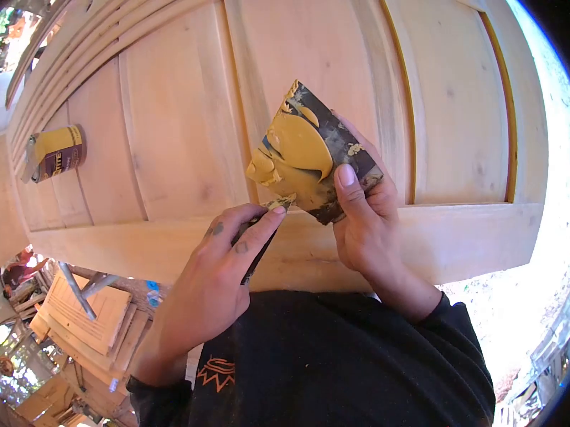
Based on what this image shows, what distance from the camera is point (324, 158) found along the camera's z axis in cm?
17.6

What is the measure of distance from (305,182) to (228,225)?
8.0 centimetres

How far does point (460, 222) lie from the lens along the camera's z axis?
0.252 meters

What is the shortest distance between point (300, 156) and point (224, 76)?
0.558ft

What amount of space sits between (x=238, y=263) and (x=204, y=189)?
0.182m

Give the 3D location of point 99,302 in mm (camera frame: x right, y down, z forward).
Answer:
(-2012, 966, 1604)

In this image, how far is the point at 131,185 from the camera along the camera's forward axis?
32.3 cm

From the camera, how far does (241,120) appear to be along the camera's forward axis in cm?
26.2

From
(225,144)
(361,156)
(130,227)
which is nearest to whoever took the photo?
(361,156)

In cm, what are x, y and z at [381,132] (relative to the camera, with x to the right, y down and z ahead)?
(12.1, -10.0, 24.1)

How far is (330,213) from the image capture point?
8.37 inches

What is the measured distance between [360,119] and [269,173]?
5.33 inches

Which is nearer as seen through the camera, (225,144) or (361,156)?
(361,156)

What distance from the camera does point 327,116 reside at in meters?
0.154

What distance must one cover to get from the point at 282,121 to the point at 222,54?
17.2 cm

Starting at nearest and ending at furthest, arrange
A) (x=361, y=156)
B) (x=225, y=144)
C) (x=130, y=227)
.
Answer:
1. (x=361, y=156)
2. (x=225, y=144)
3. (x=130, y=227)

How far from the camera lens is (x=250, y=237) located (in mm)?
174

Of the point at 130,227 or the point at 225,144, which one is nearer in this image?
the point at 225,144

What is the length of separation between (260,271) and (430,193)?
0.906 ft

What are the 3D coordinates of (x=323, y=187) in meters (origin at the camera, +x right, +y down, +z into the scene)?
(0.035, -0.024, 0.197)

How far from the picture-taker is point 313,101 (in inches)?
5.93

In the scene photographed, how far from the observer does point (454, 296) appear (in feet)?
4.257
